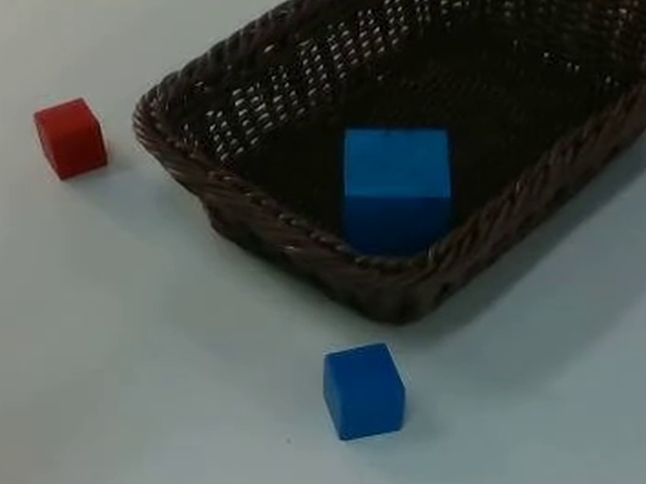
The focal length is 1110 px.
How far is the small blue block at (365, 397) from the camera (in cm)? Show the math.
Physical size ≈ 3.8 cm
Edge pixels: (355, 350), (373, 434)
Size in the image = √((373 − 355)² + (434 − 350)²) = 86 px
Distance = focal length × physical size / size in the image = 1110 × 3.8 / 86 = 49.0 cm
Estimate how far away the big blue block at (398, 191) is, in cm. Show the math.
Physical size ≈ 4.8 cm
Edge pixels: (345, 191), (451, 191)
Size in the image = 451 − 345 = 106 px
Distance = focal length × physical size / size in the image = 1110 × 4.8 / 106 = 50.3 cm
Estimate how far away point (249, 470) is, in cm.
48.8
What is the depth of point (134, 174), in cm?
63.1
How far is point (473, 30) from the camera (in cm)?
69.2
